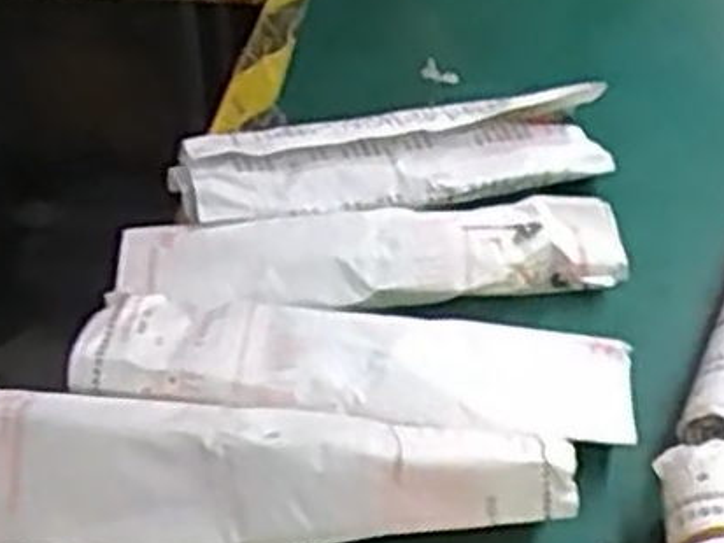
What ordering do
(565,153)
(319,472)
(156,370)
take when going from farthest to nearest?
(565,153) > (156,370) > (319,472)

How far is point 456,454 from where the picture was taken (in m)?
0.576

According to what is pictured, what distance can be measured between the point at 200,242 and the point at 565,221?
0.212 m

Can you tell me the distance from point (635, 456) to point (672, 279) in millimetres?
150

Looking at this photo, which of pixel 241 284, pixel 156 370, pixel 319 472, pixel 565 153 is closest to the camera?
pixel 319 472

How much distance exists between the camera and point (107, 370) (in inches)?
25.16

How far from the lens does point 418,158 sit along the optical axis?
2.570ft

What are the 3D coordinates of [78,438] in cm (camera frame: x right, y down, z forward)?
(-13.7, 8.0, 60.6)

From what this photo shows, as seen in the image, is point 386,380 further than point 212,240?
No

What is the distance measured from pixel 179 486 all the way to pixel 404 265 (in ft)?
0.652

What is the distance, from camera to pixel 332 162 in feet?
2.527

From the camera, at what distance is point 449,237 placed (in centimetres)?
73.8

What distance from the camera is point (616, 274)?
0.728 metres

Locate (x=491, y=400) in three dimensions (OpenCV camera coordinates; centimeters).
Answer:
(6.6, 6.6, 64.4)

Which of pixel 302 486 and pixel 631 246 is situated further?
pixel 631 246

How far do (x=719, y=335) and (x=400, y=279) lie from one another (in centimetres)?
17.7

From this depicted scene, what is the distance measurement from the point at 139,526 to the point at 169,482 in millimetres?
26

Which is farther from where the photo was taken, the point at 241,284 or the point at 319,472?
the point at 241,284

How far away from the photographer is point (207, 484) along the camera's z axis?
0.592 m

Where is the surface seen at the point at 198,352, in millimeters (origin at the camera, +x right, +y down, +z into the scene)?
(-83, 42, 644)

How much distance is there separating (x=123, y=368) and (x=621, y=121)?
1.274ft

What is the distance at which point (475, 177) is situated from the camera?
31.11 inches

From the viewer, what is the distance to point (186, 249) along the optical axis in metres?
0.735
